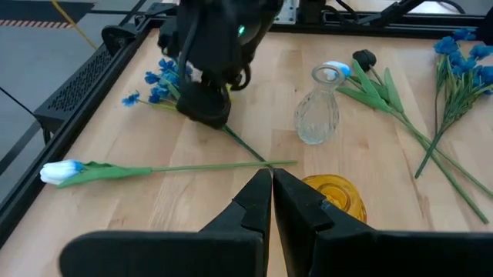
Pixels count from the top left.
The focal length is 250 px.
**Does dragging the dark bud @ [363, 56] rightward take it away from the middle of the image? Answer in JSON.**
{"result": "yes"}

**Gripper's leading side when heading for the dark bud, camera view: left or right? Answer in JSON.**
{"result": "right"}

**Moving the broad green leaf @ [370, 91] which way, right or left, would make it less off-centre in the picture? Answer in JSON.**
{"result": "left"}

